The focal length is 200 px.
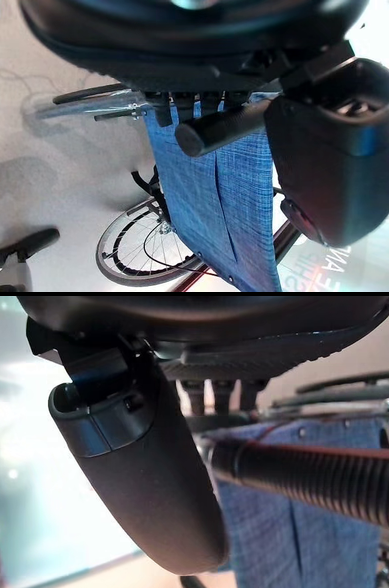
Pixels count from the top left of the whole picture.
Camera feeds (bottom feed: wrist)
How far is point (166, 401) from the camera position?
0.065m

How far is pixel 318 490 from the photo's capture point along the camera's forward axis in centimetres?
9.2

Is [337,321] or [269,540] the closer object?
[337,321]

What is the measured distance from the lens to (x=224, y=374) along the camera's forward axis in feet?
0.295

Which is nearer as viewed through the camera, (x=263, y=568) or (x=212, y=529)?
(x=212, y=529)

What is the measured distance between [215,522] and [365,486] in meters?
0.062

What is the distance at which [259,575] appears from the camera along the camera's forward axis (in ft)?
0.790

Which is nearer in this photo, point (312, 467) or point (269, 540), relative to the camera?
point (312, 467)

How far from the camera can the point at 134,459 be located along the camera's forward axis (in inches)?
2.47

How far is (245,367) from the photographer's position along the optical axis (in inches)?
3.04

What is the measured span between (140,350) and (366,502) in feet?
0.329

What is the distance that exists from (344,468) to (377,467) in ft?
0.036

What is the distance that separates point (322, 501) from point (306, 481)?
11 millimetres

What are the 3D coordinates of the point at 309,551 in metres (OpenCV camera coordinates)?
(0.165, 0.157, 0.285)

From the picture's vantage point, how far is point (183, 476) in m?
0.070

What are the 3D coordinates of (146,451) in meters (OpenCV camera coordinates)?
(-0.015, 0.003, 0.063)

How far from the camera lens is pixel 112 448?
2.37 inches
